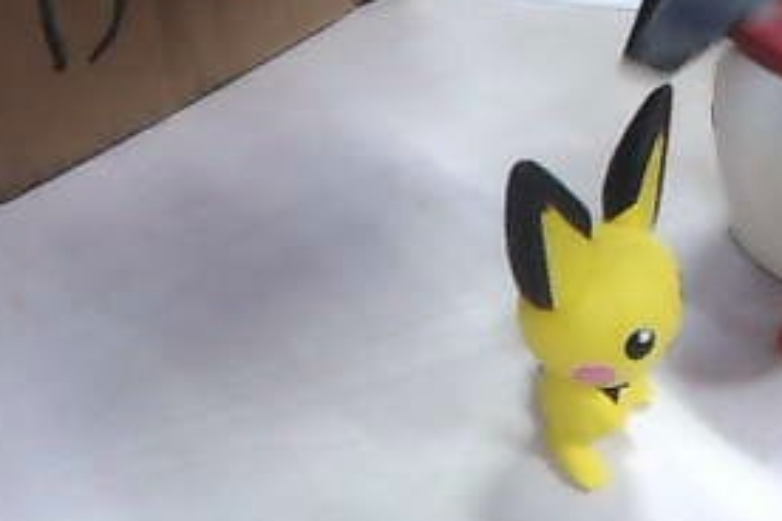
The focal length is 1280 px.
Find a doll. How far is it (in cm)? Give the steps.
Position in the image: (596, 293)
Edge pixels: (519, 294), (681, 285)
Apparent size = √((681 - 519)² + (294 - 285)²) = 162 px
Actual size ≈ 3.1 cm
Distance from the camera = focal length · actual size / apparent size = 1280 · 3.1 / 162 = 24.5 cm
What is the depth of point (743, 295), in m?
0.295
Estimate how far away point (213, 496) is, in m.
0.257
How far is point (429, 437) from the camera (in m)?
0.266
